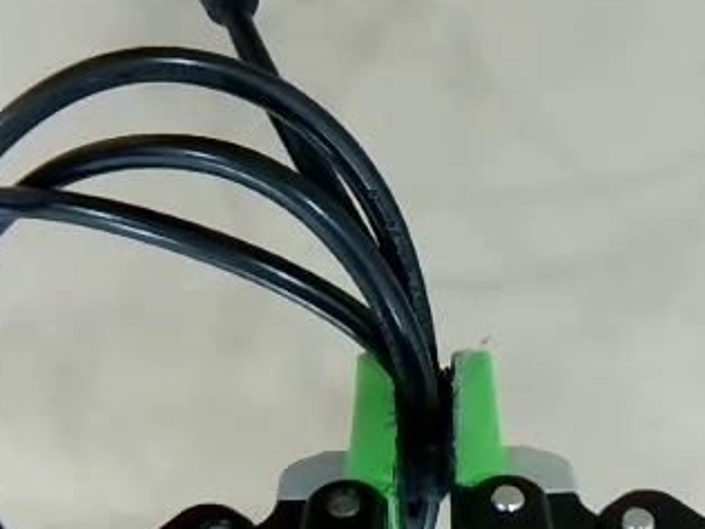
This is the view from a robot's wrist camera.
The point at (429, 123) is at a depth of 27.2 cm.
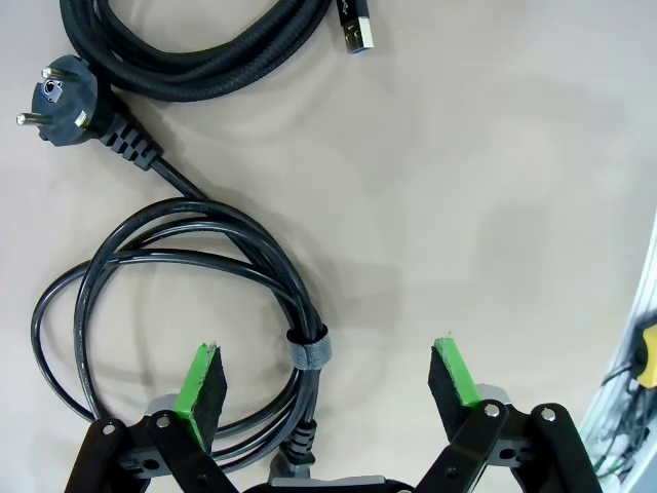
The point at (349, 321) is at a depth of 17.5 cm.
